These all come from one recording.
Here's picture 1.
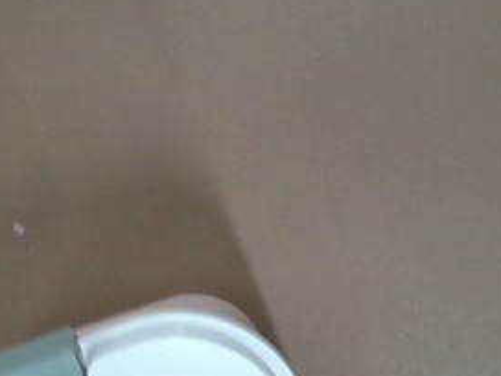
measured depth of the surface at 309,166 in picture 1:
17.8 inches.
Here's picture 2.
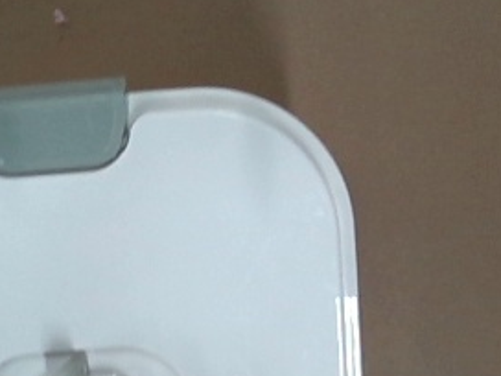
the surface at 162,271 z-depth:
11.0 inches.
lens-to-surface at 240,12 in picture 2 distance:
16.7 inches.
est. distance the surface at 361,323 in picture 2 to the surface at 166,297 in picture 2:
7.7 inches.
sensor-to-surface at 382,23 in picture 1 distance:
17.4 inches.
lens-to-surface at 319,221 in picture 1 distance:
17.9 inches.
